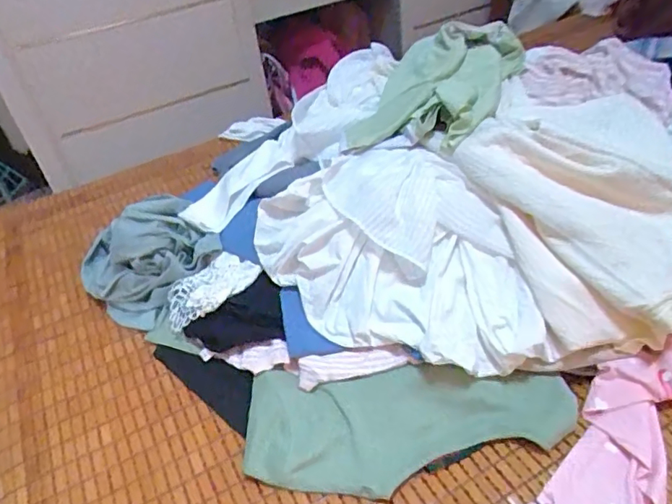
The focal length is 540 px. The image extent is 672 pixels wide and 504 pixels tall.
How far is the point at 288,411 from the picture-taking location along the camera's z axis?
0.629 meters

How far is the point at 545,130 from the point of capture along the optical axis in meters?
0.671

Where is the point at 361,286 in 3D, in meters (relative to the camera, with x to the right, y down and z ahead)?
(0.032, 0.043, 0.681)

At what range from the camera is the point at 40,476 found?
0.606 meters

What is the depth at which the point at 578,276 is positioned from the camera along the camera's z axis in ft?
2.021

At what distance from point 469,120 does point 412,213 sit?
0.473 feet

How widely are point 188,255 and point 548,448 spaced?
1.819ft

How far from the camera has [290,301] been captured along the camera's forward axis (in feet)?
2.367

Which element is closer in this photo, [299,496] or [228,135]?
[299,496]

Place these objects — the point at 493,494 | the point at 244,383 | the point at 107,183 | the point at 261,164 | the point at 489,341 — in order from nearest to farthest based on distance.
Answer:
the point at 493,494 → the point at 489,341 → the point at 244,383 → the point at 261,164 → the point at 107,183

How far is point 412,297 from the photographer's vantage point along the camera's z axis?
2.130 feet

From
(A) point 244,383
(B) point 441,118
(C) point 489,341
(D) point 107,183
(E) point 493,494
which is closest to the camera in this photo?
(E) point 493,494

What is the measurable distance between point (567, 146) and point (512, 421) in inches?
13.05

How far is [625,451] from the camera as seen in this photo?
1.831 feet

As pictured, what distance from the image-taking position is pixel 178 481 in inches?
23.42

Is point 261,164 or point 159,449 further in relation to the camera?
point 261,164

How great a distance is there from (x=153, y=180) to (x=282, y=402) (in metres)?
0.669

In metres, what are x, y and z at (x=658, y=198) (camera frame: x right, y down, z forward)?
(0.392, -0.065, 0.658)

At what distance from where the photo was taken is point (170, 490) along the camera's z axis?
1.929ft

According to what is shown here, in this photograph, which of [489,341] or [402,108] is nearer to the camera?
[489,341]

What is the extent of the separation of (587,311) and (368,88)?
1.655 ft

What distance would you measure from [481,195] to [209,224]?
411 mm

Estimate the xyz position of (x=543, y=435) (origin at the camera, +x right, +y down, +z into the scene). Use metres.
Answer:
(0.225, 0.198, 0.587)
